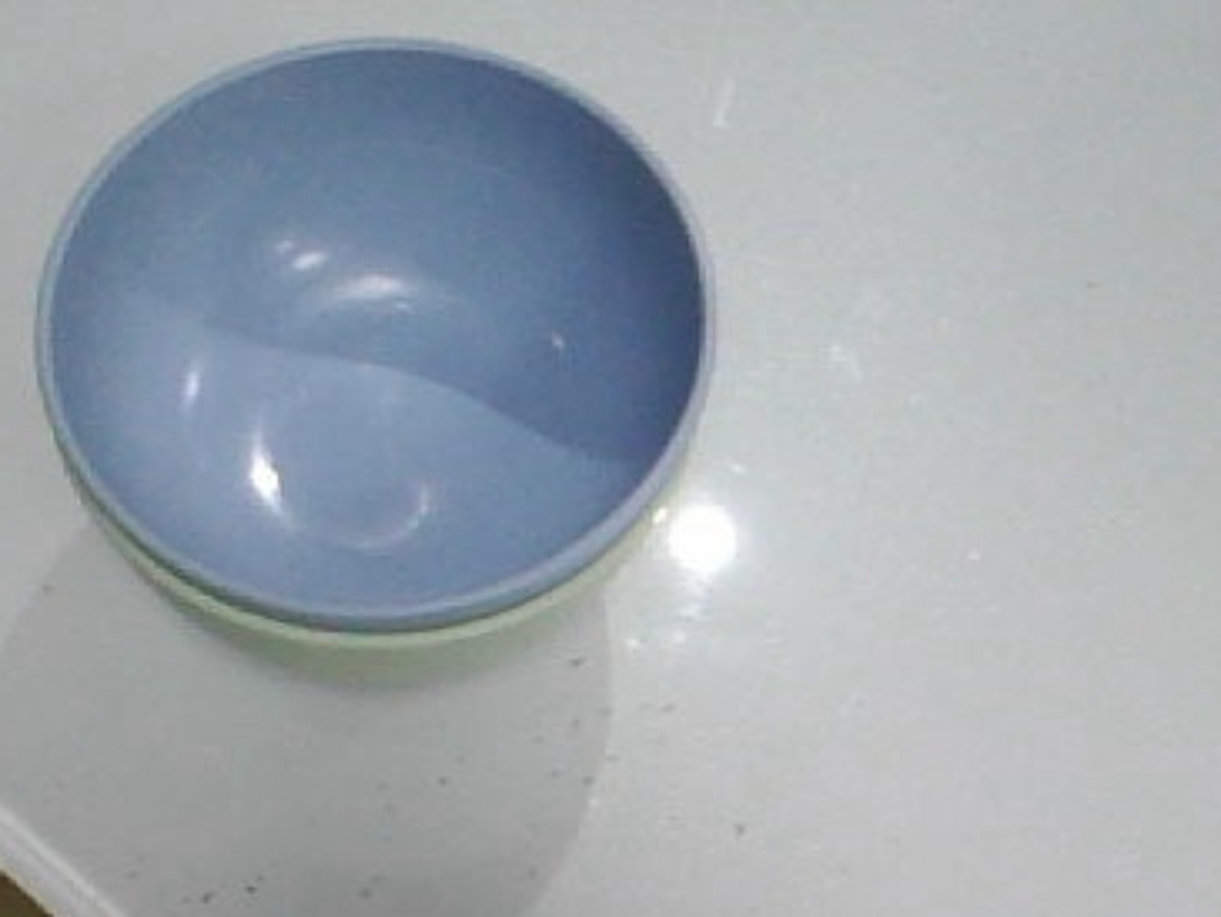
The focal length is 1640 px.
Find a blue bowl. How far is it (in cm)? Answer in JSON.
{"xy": [372, 302], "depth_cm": 38.7}
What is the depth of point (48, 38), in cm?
45.7
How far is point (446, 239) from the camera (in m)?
0.38
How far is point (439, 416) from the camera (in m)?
0.38
